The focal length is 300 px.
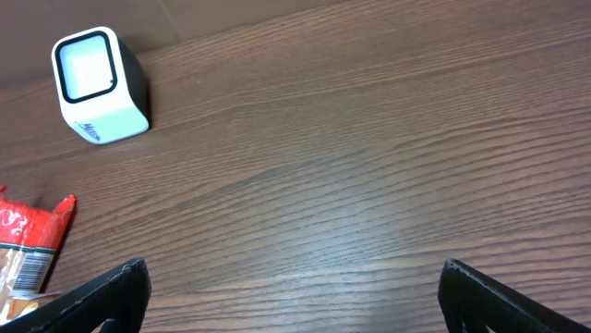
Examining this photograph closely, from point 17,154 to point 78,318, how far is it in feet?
1.693

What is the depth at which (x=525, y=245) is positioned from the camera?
0.915 ft

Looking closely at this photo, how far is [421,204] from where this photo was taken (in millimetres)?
311

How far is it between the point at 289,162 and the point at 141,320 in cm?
27.3

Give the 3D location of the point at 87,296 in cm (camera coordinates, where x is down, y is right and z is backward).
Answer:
(3.0, -4.8, -6.9)

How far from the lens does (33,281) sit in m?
0.330

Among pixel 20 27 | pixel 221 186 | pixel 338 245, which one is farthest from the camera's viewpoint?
pixel 20 27

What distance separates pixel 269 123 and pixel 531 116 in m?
0.303

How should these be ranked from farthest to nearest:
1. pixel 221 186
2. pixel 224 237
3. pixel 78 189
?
pixel 78 189
pixel 221 186
pixel 224 237

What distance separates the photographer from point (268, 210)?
0.335 metres

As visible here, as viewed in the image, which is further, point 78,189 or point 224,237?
point 78,189

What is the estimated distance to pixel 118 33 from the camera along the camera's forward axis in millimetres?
456

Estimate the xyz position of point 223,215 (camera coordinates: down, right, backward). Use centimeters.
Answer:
(5.7, -7.9, -34.2)

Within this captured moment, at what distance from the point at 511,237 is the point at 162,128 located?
0.425m

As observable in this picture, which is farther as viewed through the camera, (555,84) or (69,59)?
(69,59)

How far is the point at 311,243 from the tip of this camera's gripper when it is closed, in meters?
0.223

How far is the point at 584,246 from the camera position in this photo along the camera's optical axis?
10.68 inches

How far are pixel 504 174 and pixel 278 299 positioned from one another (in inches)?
10.47

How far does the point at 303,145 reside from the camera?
1.194 ft

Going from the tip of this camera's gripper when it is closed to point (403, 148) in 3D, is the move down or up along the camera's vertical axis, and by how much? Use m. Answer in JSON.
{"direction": "up", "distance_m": 0.054}

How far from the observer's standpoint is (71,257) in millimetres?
350

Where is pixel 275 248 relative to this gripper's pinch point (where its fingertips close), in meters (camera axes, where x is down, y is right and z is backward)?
(0.053, -0.018, -0.221)

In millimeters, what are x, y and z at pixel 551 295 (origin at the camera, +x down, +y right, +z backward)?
(114, 227, -260)

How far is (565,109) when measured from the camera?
0.329m

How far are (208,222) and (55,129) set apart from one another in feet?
0.992

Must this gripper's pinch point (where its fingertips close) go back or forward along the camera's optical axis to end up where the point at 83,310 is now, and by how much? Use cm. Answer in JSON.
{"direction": "back", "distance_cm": 2.8}

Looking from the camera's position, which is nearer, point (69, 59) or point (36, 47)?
point (69, 59)
